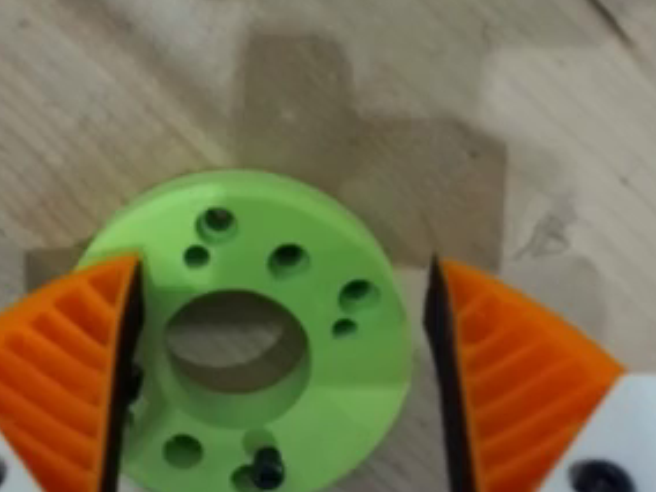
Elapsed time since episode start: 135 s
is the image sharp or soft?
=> It's fairly soft, with blurry edges and little fine detail.
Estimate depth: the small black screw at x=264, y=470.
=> 213 mm
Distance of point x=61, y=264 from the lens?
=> 215 mm
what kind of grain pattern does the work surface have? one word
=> Wood
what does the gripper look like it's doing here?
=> Grasping or releasing a green ring-shaped part
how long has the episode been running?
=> It has been running for 135 s.
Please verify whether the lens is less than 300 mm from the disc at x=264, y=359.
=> yes
